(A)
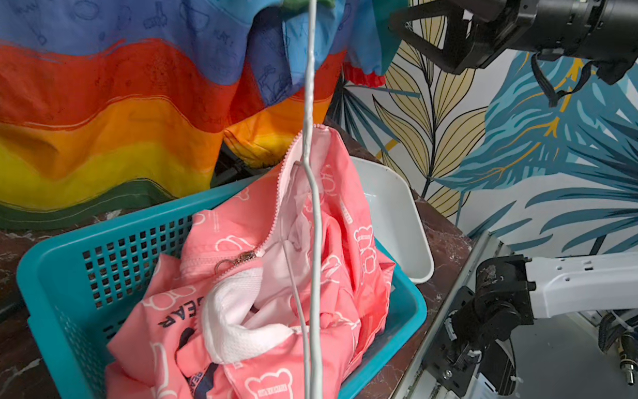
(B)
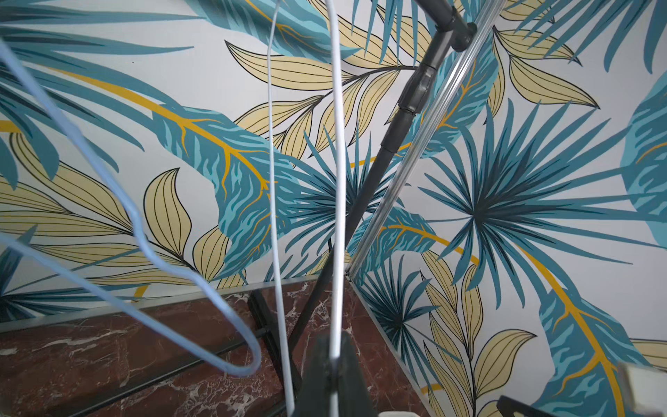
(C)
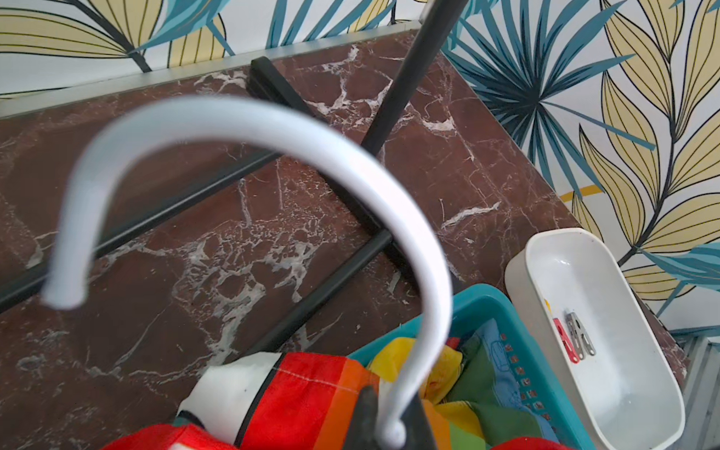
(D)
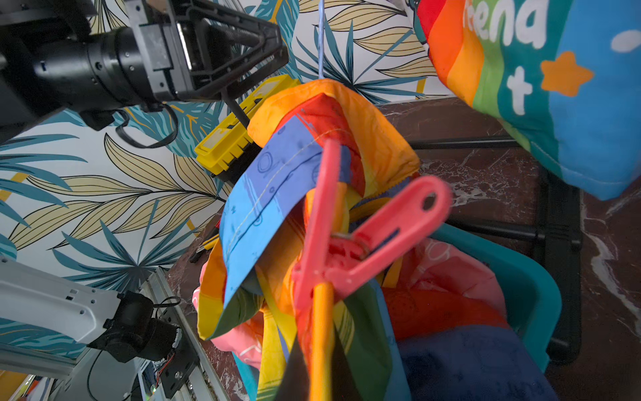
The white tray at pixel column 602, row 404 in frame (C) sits forty-seven centimetres from the camera.
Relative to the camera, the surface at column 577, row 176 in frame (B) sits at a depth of forty-six centimetres.
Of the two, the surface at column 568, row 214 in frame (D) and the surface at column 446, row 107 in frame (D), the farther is the surface at column 446, row 107 in frame (D).
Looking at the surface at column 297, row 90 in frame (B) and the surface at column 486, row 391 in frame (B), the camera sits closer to the surface at column 297, row 90 in frame (B).
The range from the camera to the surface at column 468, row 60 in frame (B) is sixty-three centimetres.
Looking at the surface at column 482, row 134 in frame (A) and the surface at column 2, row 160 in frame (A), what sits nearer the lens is the surface at column 2, row 160 in frame (A).
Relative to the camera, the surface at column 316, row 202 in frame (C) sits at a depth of forty-six centimetres.
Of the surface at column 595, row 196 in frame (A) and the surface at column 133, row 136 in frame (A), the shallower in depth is the surface at column 133, row 136 in frame (A).
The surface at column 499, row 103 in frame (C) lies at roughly seventy-one centimetres from the camera.
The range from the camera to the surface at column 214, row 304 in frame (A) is twenty-three centimetres.
